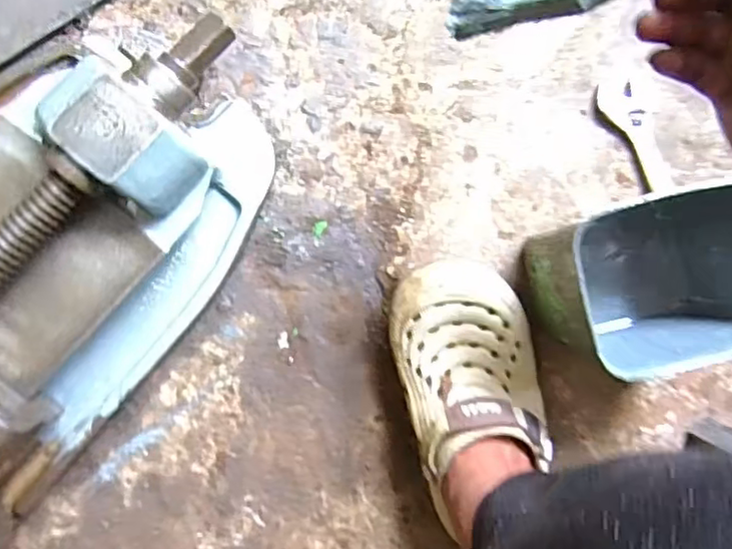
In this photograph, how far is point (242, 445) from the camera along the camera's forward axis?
0.586 metres

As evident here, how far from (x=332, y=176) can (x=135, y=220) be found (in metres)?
0.177

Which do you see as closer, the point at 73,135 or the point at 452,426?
the point at 73,135

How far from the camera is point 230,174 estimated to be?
21.15 inches

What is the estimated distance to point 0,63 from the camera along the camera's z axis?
54.1 centimetres

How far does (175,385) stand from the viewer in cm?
57.9

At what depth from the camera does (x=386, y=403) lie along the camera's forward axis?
588 millimetres

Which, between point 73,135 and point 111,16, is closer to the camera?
point 73,135

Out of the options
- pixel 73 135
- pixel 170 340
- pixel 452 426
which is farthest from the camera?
pixel 170 340

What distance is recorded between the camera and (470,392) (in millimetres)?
500

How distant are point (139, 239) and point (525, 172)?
33.7 centimetres

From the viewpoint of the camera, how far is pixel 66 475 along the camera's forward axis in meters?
0.573

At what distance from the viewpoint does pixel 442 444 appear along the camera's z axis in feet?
1.577

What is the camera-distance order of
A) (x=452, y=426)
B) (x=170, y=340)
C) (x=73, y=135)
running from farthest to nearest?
(x=170, y=340) → (x=452, y=426) → (x=73, y=135)

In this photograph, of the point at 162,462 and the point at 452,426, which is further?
the point at 162,462

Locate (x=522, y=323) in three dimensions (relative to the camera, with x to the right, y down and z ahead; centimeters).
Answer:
(13.5, 4.1, 52.7)

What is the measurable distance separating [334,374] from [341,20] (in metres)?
0.324

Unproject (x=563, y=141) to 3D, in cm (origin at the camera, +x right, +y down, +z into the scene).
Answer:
(18.9, -12.7, 57.9)

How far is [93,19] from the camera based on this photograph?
1.822 ft

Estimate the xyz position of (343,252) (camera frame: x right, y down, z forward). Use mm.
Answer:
(-18, -20, 583)

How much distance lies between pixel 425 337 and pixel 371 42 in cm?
27.8

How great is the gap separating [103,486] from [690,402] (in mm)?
551

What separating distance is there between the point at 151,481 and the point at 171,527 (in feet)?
0.150
